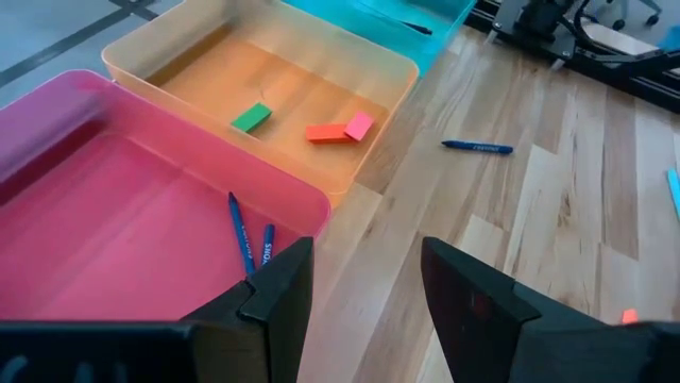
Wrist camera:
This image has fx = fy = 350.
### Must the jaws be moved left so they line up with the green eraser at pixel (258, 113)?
Yes.

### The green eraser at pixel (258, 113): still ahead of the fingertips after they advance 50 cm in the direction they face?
No.

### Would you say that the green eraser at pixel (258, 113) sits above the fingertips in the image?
Yes.

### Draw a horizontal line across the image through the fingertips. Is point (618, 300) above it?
No.

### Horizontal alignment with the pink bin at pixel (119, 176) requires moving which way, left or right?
Left.

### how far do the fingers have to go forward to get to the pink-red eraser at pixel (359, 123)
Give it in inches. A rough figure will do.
Around 11 in.

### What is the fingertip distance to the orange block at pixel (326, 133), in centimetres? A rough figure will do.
Around 27 cm.

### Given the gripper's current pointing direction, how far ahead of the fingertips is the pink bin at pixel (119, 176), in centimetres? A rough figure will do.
Around 20 cm.

